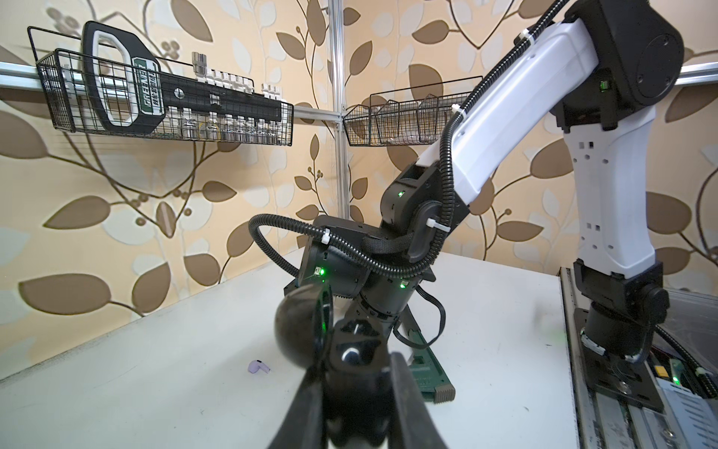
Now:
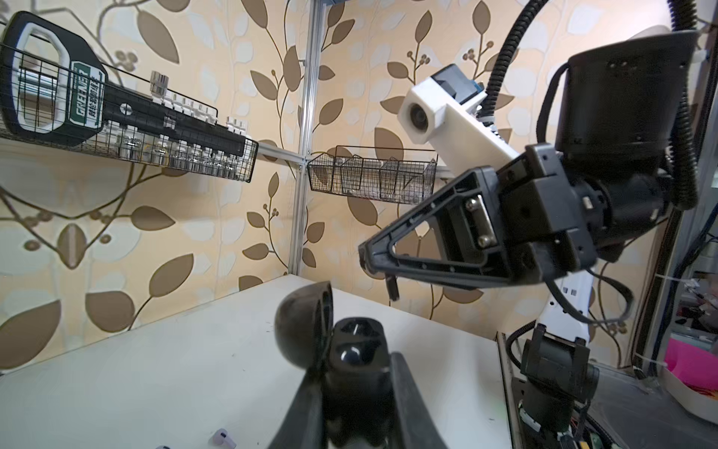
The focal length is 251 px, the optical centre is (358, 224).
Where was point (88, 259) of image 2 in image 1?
[179, 229]
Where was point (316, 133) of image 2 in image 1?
[348, 85]
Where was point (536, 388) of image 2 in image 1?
[603, 316]
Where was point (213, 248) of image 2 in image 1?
[271, 212]
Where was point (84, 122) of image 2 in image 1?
[152, 111]
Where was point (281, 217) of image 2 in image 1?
[326, 178]
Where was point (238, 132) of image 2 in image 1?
[274, 97]
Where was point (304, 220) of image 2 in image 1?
[347, 178]
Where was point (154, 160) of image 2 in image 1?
[209, 136]
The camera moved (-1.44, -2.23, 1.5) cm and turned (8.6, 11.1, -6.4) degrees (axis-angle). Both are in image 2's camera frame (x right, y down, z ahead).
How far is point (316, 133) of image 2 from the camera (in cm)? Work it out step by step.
Same point in image 1: (348, 85)
Lens distortion: small, but non-square pixels can throw off triangulation
Estimated depth ≈ 94.8 cm
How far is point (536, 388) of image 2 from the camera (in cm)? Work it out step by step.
Same point in image 1: (603, 316)
Lens distortion: small, but non-square pixels can throw off triangulation
Estimated depth ≈ 38.8 cm
